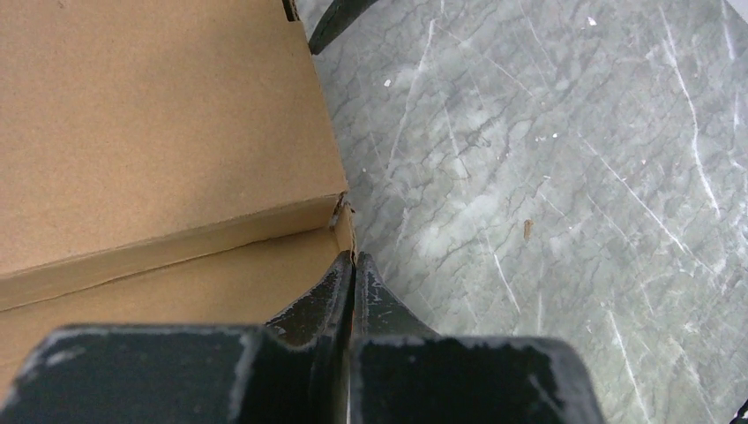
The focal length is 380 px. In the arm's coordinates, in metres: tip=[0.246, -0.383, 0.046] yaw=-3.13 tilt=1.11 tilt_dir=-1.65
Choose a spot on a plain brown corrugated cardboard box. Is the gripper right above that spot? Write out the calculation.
Plain brown corrugated cardboard box: at (172, 165)
Spot straight below the gripper: (347, 265)
Gap right in the image: about -0.061 m
Gap up in the image: about 0.023 m
Image right, in the arm's axes = (cos(yaw), sin(yaw)) = (cos(-3.13), sin(-3.13)) = (-1.000, -0.012)
Image up, in the arm's axes = (-sin(yaw), cos(yaw)) = (0.012, -1.000)
Move = gap right * image right + gap up * image up = -0.061 * (-1.000, -0.012) + 0.023 * (0.012, -1.000) = (0.061, -0.022) m
New position = tip + move = (0.246, -0.383) + (0.061, -0.022) = (0.307, -0.405) m
Distance to move = sqrt(0.061^2 + (-0.022)^2) = 0.065 m
Lined up (within 0.02 m)? 0.065 >= 0.02, so no
